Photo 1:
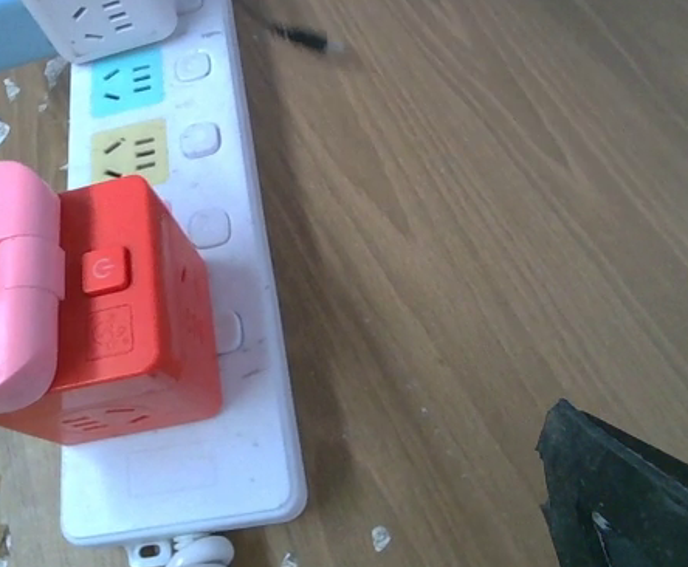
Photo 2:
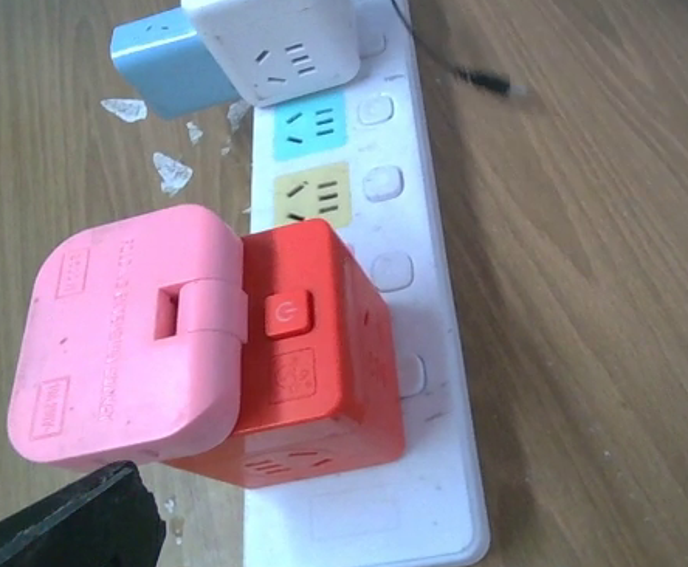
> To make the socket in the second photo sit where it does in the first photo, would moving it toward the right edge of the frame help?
no
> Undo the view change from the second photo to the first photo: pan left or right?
left
